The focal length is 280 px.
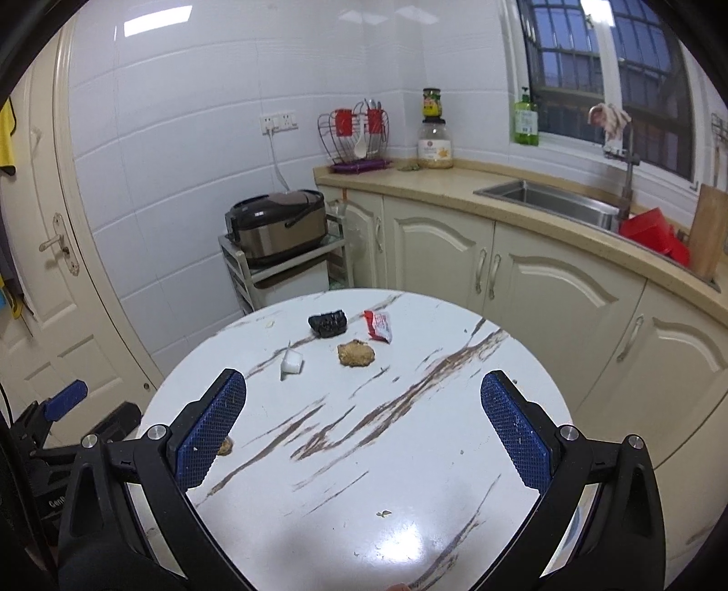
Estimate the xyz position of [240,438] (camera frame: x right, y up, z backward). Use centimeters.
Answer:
(-14.5, -17.3, -28.0)

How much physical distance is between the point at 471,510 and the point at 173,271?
1.223 m

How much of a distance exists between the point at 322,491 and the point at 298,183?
122.8 centimetres

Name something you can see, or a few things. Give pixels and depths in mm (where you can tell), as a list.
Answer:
- red tub (655,234)
- black bag (329,323): 419 mm
- sink (546,200): 896 mm
- rice cooker (278,225): 900 mm
- table (410,455): 256 mm

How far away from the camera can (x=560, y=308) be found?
0.607 m

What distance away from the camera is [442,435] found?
0.271 meters

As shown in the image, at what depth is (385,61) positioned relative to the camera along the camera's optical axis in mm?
1046

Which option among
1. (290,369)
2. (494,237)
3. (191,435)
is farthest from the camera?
(494,237)

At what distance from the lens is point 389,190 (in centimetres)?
91.8

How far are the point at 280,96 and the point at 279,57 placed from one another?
0.201 metres

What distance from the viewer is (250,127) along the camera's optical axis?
955 millimetres

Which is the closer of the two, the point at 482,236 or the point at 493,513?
the point at 493,513

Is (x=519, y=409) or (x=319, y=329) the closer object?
(x=519, y=409)

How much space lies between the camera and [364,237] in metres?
1.151

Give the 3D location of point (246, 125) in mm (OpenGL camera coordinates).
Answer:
(-476, 692, -942)

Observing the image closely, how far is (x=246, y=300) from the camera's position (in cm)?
112.8

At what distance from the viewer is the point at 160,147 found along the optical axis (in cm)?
75.8

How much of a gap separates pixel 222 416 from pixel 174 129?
116.3cm
